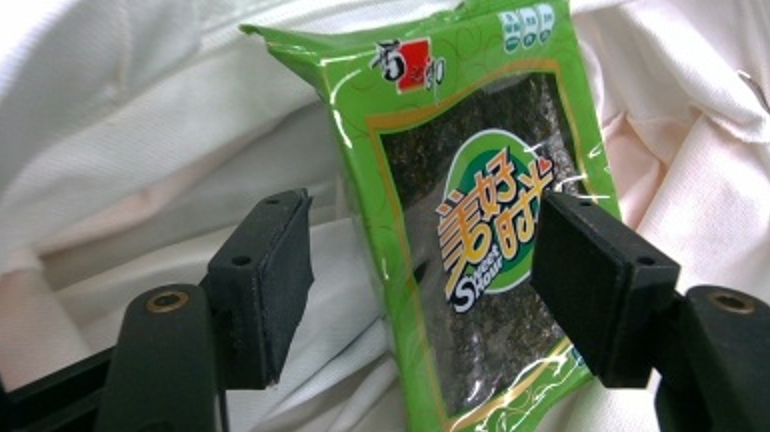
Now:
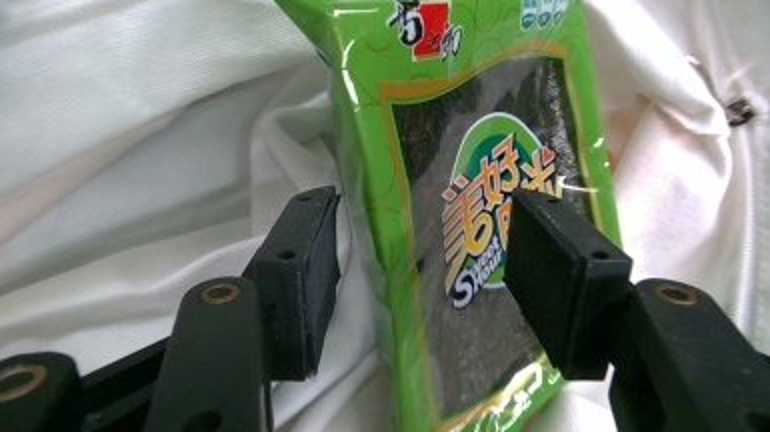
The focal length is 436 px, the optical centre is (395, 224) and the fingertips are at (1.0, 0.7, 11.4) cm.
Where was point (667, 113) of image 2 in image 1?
[716, 122]
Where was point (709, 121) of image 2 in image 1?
[759, 129]
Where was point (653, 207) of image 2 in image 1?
[702, 211]
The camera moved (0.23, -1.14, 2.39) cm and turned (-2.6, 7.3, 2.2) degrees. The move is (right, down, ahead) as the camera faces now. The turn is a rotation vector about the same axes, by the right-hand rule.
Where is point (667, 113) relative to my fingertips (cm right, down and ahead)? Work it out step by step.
Match in image 1: (716, 122)
Lens distortion: small
With the camera's turn undone = (716, 122) rotated by (2.6, -7.3, -2.2) degrees = (636, 99)
Disparity in x = 636 - 667 = -31 px
Pixels from centre = 636 - 395 = 241 px
Depth = (focal length * move right - pixels from centre * move ahead) / disparity = (436 * 0.23 - 241 * 2.39) / (-31) = (100.28 - 575.99) / (-31) = -475.71 / (-31) = 15.3 cm
Right of the camera = (x - centre x) * depth / focal length = (667 - 395) * 15.3 / 436 = 9.5 cm
Down from the camera = (y - centre y) * depth / focal length = (113 - 224) * 15.3 / 436 = -3.9 cm
From the fingertips = (right, down, depth) - fingertips = (9.5, -3.9, 15.3) - (1.0, 0.7, 11.4) = (8.5, -4.6, 3.9) cm
If I closed now, would that point be between the fingertips? no
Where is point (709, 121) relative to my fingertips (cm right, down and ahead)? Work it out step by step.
Match in image 1: (759, 129)
Lens distortion: small
With the camera's turn undone = (759, 129) rotated by (2.6, -7.3, -2.2) degrees = (673, 106)
Disparity in x = 673 - 709 = -36 px
Pixels from centre = 673 - 395 = 278 px
Depth = (focal length * move right - pixels from centre * move ahead) / disparity = (436 * 0.23 - 278 * 2.39) / (-36) = (100.28 - 664.42) / (-36) = -564.14 / (-36) = 15.7 cm
Right of the camera = (x - centre x) * depth / focal length = (709 - 395) * 15.7 / 436 = 11.3 cm
Down from the camera = (y - centre y) * depth / focal length = (121 - 224) * 15.7 / 436 = -3.7 cm
From the fingertips = (right, down, depth) - fingertips = (11.3, -3.7, 15.7) - (1.0, 0.7, 11.4) = (10.3, -4.4, 4.3) cm
If I closed now, would that point be between the fingertips? no
